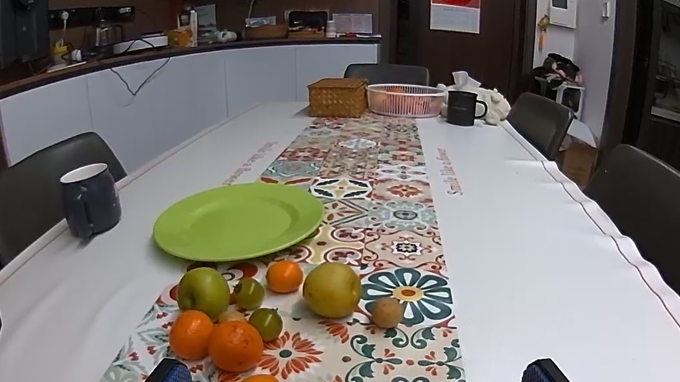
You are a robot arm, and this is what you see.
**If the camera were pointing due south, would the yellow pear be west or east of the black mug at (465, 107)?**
east

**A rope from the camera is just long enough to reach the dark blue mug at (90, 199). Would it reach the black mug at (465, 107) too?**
no

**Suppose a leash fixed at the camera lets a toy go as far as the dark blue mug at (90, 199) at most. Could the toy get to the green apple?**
yes

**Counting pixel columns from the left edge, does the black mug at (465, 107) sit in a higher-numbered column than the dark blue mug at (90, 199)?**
yes

